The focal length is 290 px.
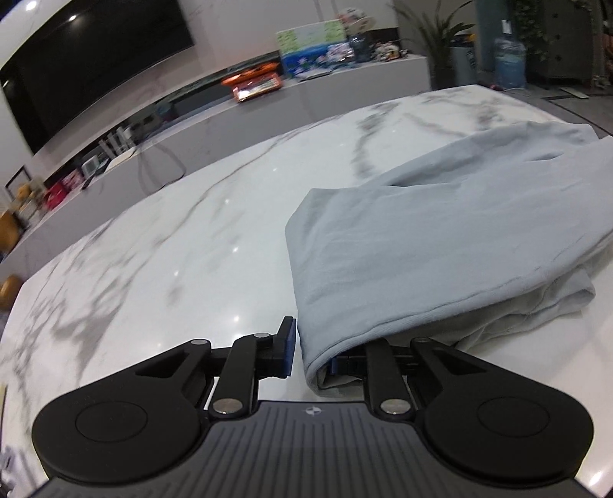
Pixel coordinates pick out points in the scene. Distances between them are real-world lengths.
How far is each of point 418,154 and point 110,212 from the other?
62.97 inches

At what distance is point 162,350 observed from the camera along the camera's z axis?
0.649 ft

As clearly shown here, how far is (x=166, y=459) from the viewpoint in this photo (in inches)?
1.63

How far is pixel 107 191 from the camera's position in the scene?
121.9 centimetres

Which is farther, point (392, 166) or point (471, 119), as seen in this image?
point (471, 119)

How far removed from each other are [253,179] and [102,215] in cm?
145.2

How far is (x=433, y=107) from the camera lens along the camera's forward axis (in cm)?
39.9

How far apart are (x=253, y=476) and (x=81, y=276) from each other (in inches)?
17.21

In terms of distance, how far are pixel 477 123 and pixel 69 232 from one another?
1935mm

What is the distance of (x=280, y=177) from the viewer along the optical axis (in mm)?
334

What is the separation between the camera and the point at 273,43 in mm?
1229

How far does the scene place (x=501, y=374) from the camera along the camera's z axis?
66 mm

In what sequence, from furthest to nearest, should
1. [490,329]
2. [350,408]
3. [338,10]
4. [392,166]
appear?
1. [338,10]
2. [392,166]
3. [490,329]
4. [350,408]

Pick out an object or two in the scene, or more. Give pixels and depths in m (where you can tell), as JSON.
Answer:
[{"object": "white marble table", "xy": [184, 261], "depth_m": 0.271}, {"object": "grey garment", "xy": [440, 245]}]

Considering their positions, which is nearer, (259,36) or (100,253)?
(100,253)

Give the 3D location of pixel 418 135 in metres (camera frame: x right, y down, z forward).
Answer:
(0.140, -0.155, 0.333)

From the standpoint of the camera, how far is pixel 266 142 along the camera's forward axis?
0.44m

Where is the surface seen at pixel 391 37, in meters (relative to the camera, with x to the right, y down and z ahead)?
(0.485, -1.325, 1.322)
